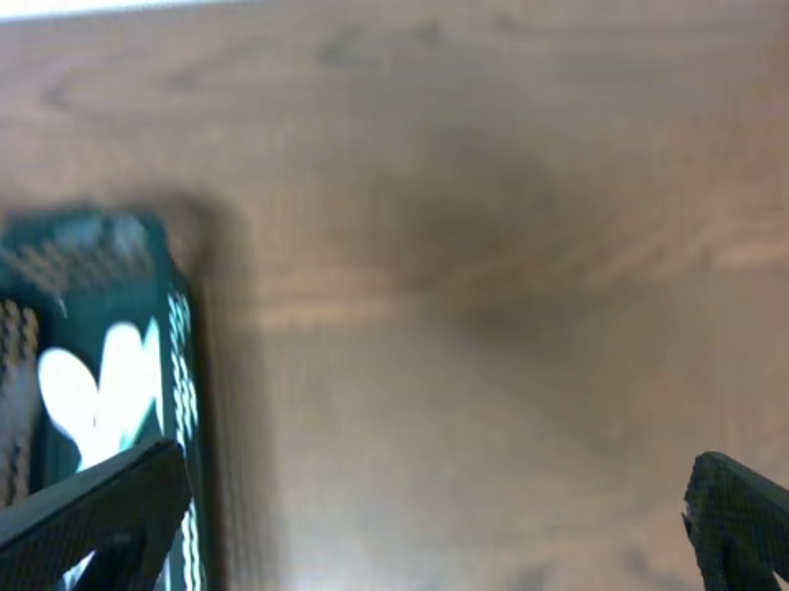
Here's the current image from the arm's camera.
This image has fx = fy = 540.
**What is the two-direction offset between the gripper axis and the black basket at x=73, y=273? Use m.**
Left 0.246 m, down 0.066 m

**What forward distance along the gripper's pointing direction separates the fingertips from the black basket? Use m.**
About 0.259 m

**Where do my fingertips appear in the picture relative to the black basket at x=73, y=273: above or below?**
Below

